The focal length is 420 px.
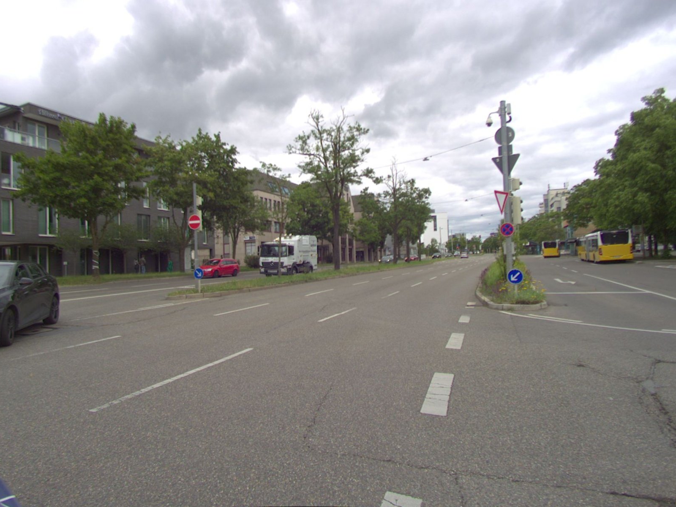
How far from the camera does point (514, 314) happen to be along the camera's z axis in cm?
1113

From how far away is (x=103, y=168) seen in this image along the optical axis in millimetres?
22762

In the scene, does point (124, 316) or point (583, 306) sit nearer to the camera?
point (124, 316)

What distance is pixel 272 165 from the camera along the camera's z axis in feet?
73.0

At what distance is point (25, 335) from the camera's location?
7625 mm

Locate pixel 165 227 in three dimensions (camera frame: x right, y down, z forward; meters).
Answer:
(-18.02, -2.61, 42.90)

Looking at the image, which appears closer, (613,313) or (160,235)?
(613,313)

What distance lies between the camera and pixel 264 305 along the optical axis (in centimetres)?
1283

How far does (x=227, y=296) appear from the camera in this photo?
16.0m

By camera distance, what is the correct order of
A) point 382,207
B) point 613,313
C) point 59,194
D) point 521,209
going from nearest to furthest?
point 613,313
point 521,209
point 59,194
point 382,207

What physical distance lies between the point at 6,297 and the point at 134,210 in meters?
37.3

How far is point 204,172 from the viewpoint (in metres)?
35.2

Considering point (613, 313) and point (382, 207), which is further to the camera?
point (382, 207)

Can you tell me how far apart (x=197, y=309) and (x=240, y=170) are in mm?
25559

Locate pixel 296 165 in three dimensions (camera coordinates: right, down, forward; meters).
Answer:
(-3.19, -6.58, 32.29)

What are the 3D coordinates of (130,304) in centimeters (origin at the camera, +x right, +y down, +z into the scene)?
(-691, 164, 1355)

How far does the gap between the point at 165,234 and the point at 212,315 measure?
1307 inches

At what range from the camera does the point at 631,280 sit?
73.9 feet

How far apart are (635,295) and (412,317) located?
926 centimetres

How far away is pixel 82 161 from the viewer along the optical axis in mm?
23240

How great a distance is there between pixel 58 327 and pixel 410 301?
404 inches

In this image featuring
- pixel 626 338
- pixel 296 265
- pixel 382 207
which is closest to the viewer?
pixel 626 338

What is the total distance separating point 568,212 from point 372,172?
58.8 m
